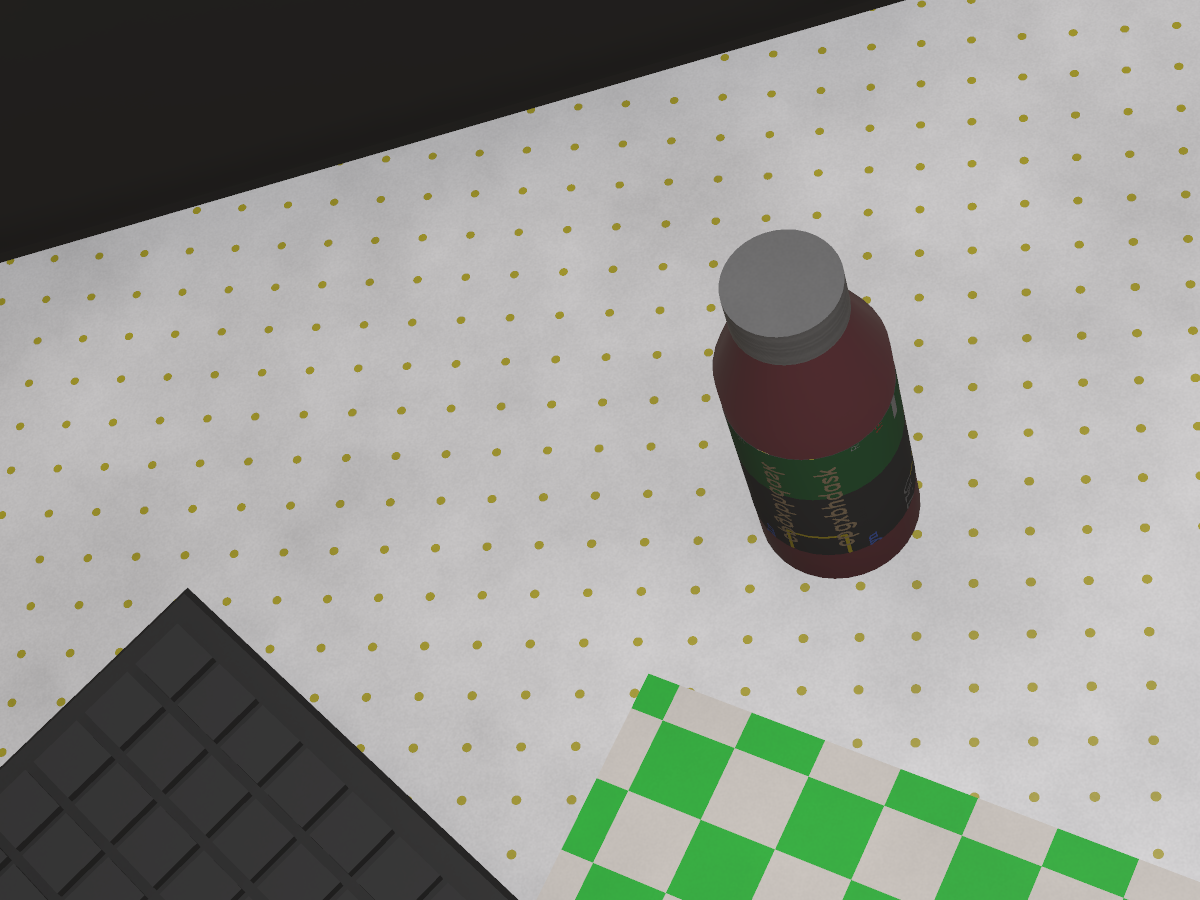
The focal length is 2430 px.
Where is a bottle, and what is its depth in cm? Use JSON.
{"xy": [814, 408], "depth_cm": 58.7}
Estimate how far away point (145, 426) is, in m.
0.73
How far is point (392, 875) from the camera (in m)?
0.63
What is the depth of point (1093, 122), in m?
0.72
